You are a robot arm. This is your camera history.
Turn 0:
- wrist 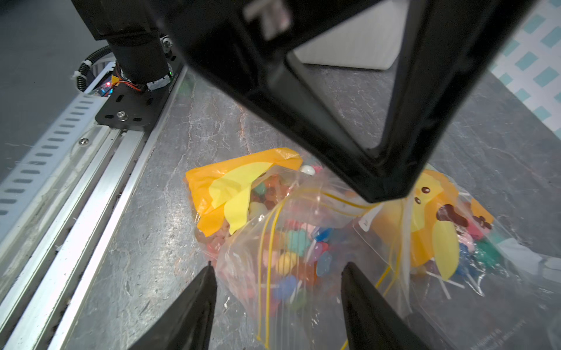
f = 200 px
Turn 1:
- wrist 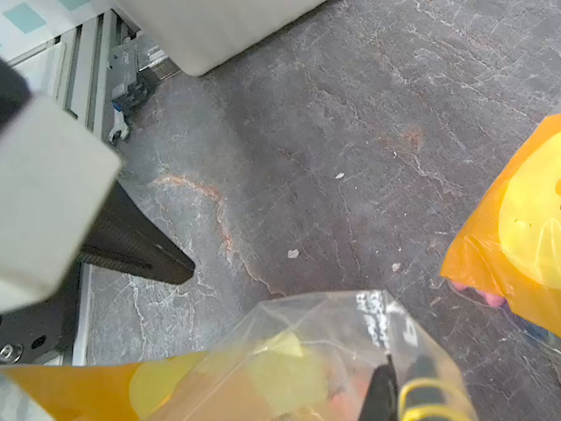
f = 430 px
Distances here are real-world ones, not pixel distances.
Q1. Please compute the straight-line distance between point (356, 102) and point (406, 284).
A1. 150 millimeters

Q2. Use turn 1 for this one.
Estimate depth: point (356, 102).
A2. 335 millimeters

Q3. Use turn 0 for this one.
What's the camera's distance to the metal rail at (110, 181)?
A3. 222 millimeters

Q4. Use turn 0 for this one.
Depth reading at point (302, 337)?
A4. 168 millimeters

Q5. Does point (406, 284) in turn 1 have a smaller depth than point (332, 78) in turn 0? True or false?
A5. true

